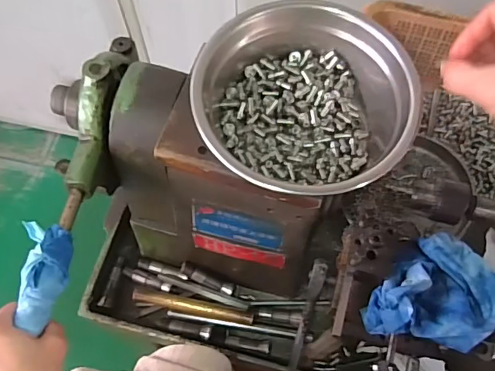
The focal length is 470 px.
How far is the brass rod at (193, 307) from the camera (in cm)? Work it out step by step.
Edges: (133, 294), (253, 322)
True span ≈ 16.3 cm
Span in the image = √((253 − 133)² + (322 − 294)²) = 123 px
Distance = focal length × true span ÷ span in the image = 470 × 16.3 ÷ 123 = 62.3 cm
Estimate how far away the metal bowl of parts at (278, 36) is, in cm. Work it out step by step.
Edges: (189, 98), (421, 98)
True span ≈ 18.9 cm
Span in the image = 421 − 189 = 232 px
Distance = focal length × true span ÷ span in the image = 470 × 18.9 ÷ 232 = 38.3 cm
